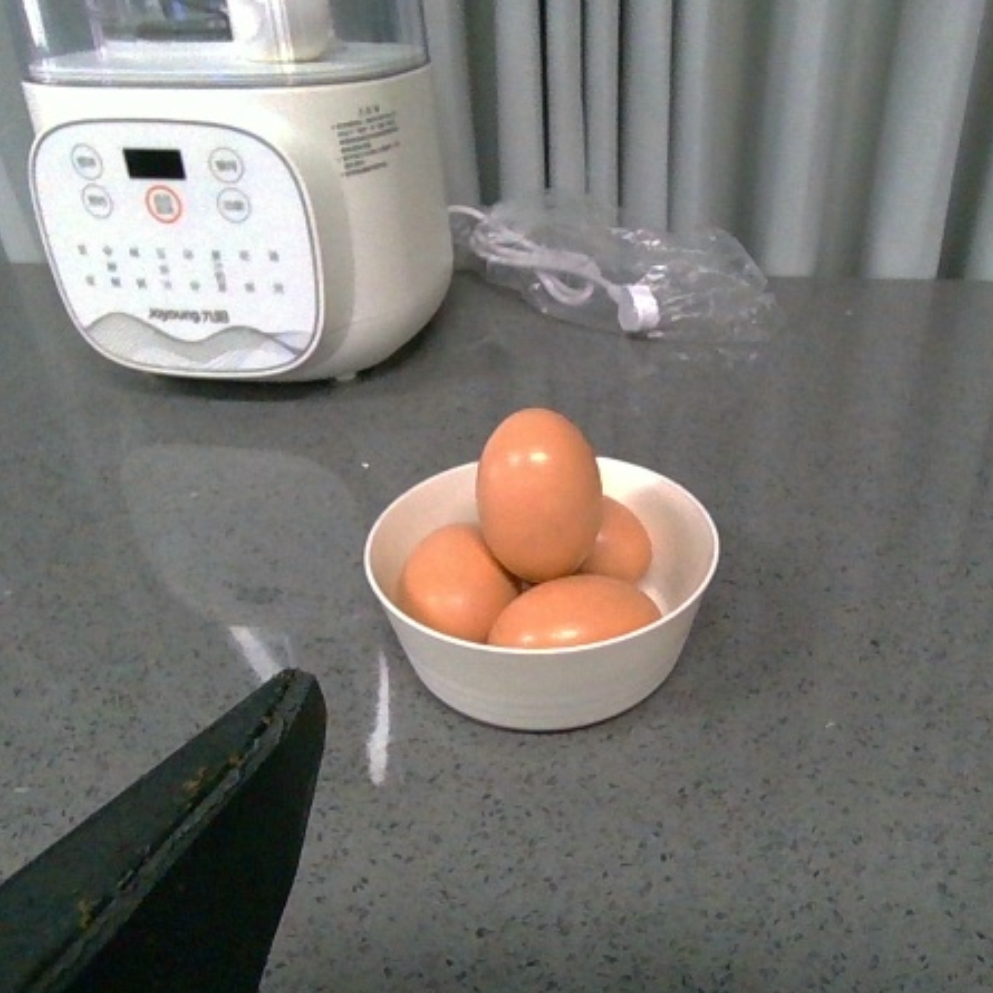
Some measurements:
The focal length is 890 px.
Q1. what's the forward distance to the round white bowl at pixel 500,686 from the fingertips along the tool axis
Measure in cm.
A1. Roughly 12.9 centimeters

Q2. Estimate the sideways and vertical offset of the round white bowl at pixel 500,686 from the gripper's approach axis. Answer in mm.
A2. Left by 37 millimeters, down by 115 millimeters

